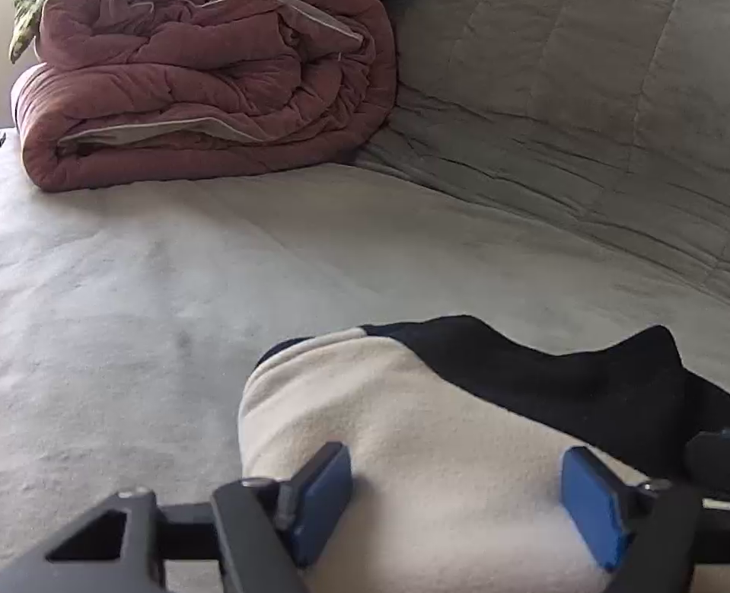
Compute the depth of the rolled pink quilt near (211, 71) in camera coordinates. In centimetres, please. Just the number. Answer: 66.1
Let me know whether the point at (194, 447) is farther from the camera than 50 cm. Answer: No.
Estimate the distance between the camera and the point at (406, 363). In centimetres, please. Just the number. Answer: 20.1
